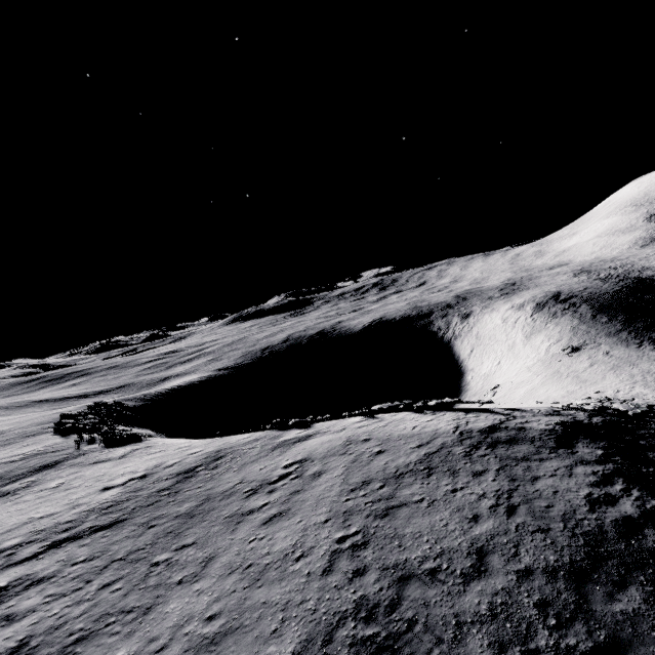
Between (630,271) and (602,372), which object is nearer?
(602,372)

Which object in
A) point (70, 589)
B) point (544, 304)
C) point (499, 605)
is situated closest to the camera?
point (499, 605)

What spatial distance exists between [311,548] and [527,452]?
954 cm

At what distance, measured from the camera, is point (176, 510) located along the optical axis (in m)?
13.9

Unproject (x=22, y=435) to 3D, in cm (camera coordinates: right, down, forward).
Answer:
(-3452, 1224, 3696)

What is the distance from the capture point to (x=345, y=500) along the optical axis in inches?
476

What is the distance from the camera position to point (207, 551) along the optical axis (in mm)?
10989

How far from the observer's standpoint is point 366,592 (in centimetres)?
836

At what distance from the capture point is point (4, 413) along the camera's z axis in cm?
7399

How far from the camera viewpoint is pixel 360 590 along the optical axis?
27.7 ft

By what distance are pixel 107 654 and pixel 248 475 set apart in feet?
25.5

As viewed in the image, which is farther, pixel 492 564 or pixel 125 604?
pixel 125 604

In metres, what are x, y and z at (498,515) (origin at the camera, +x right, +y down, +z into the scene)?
(5.30, 5.83, 10.15)

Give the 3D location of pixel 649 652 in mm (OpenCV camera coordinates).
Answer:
(6224, 6297, 6331)

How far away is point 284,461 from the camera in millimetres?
16175

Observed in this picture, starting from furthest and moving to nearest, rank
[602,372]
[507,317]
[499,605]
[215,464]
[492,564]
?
[507,317] → [602,372] → [215,464] → [492,564] → [499,605]

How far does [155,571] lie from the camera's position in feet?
34.9

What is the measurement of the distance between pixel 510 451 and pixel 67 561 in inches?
701

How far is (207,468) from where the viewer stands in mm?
17337

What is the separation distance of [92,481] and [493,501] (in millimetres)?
21276

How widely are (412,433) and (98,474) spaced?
19043mm

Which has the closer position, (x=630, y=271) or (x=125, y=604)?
(x=125, y=604)

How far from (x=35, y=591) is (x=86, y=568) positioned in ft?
4.80
